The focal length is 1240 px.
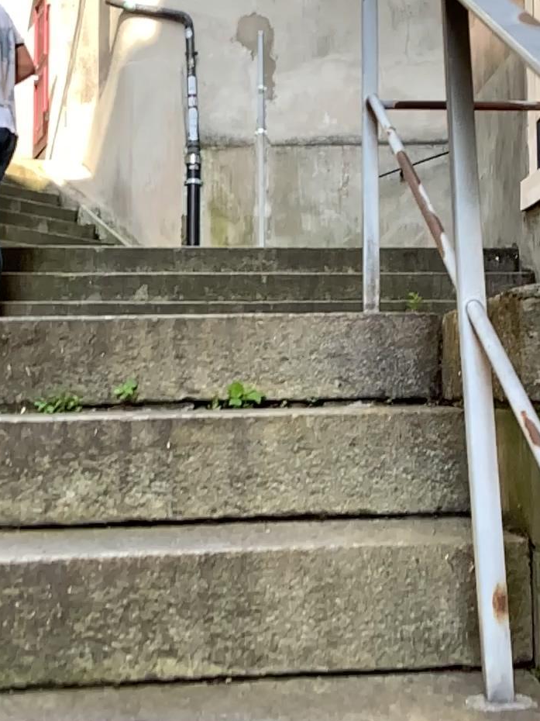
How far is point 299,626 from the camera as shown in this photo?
65.7 inches

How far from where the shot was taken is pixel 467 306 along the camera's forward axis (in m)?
1.50

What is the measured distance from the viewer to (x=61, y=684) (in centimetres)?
164

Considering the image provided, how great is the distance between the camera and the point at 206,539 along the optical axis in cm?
177

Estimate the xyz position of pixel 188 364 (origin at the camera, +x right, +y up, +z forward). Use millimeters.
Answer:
(-147, -6, 2296)

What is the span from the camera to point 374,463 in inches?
78.4

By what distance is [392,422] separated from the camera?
2067 millimetres

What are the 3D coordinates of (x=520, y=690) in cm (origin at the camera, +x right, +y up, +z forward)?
(31, -41, 155)

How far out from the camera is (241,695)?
1567 mm

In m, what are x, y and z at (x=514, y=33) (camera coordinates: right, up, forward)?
(0.26, 0.34, 1.27)

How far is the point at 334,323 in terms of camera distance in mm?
2405

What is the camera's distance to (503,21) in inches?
50.9
